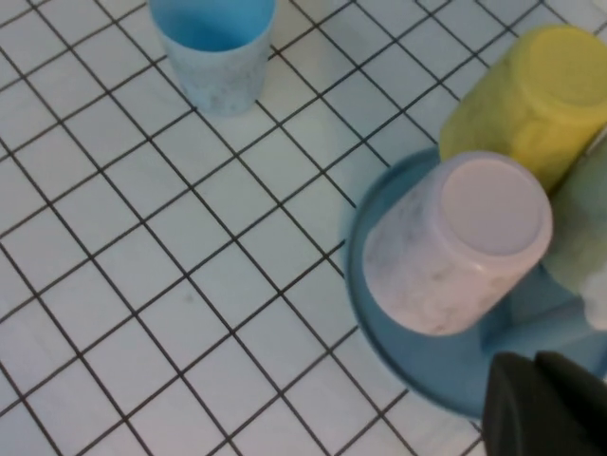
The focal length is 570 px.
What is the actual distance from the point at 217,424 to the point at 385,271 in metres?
0.14

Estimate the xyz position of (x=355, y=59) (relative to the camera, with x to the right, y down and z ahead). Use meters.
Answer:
(0.041, -0.138, 0.441)

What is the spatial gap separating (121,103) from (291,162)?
129mm

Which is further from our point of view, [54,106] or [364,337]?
[54,106]

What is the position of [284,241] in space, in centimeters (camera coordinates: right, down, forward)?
(-1.2, 0.1, 38.9)

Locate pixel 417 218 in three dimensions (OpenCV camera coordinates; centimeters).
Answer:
(5.2, -1.0, 25.9)

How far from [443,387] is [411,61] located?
9.59 inches

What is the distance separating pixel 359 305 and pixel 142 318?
13.9cm

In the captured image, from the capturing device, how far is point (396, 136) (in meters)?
0.42

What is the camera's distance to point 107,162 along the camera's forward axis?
0.40 meters

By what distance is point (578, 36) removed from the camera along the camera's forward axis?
0.27 metres

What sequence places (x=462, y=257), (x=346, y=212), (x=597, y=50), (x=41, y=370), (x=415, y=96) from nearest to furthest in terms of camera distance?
1. (x=462, y=257)
2. (x=597, y=50)
3. (x=41, y=370)
4. (x=346, y=212)
5. (x=415, y=96)

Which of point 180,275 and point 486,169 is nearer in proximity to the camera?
point 486,169

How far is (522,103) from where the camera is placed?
0.27 meters

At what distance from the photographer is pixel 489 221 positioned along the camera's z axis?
0.25 meters

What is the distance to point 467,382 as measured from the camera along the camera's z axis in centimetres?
36.1

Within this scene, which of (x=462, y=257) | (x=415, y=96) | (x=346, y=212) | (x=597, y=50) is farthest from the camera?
(x=415, y=96)

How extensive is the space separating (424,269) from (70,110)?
11.19 inches

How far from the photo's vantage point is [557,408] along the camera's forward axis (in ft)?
0.30

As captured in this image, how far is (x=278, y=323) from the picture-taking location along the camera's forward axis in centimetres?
36.9

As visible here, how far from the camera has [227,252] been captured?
1.258 ft

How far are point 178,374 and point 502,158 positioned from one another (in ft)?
0.74
